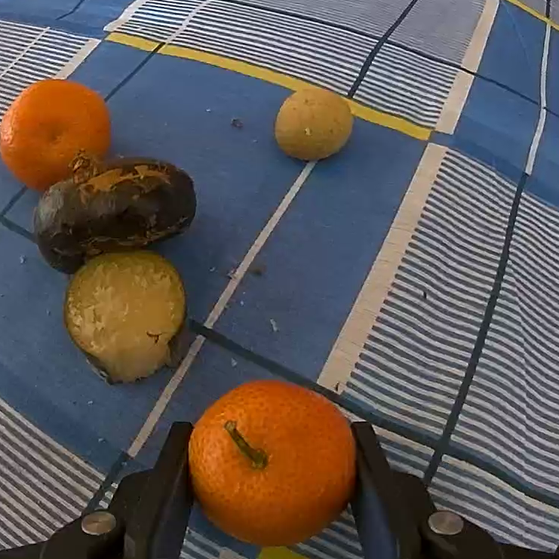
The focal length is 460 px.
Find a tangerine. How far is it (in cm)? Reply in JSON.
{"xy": [273, 462], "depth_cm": 9.2}
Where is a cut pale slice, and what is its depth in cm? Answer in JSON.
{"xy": [126, 317], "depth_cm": 11.4}
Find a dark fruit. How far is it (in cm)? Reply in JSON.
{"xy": [115, 213], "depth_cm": 10.7}
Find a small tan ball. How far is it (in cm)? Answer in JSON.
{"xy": [314, 122], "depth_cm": 15.1}
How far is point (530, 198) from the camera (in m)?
0.15
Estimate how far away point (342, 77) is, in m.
0.18
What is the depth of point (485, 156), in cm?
16.0
